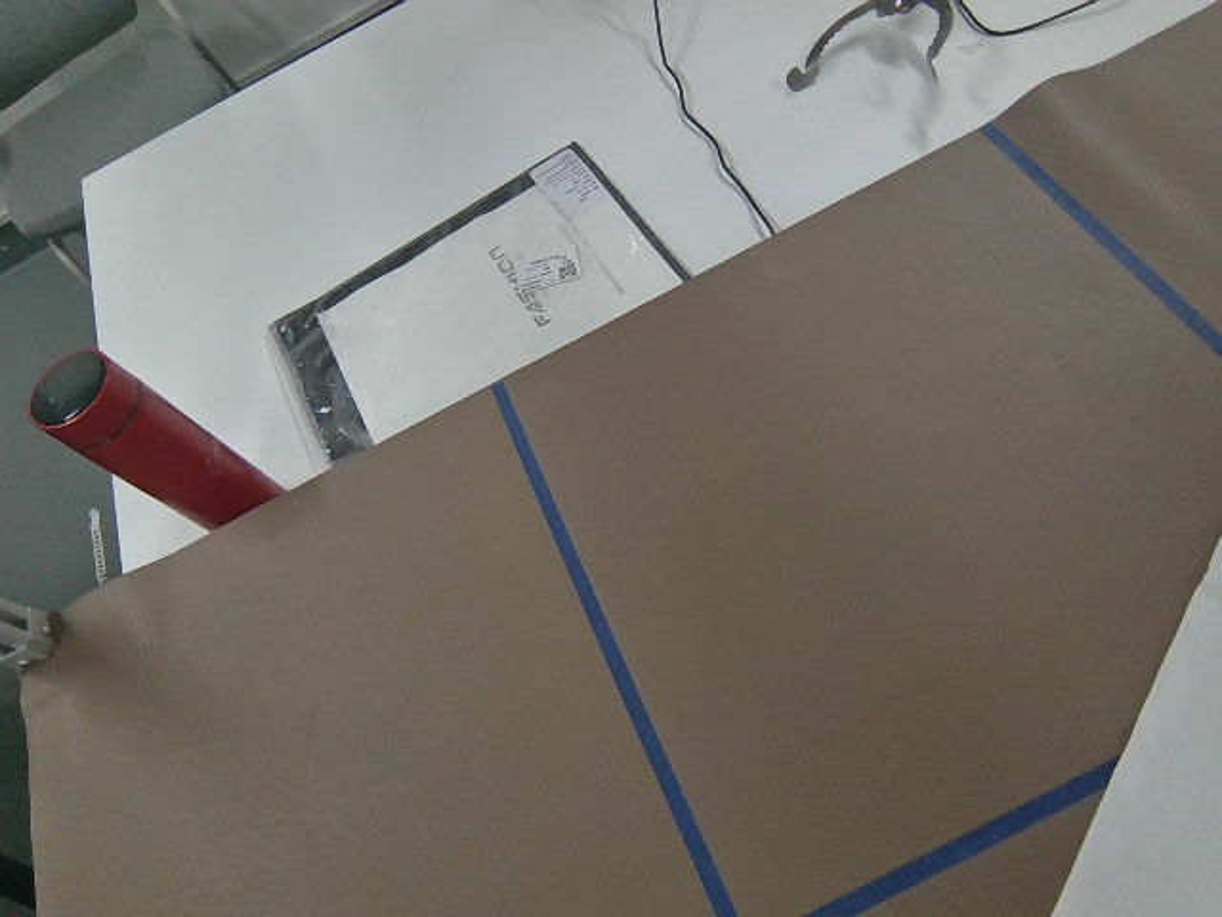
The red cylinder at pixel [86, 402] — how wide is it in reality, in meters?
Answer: approximately 0.058 meters
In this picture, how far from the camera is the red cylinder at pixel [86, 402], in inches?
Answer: approximately 22.4 inches
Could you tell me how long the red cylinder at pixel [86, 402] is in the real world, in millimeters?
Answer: approximately 162 millimeters
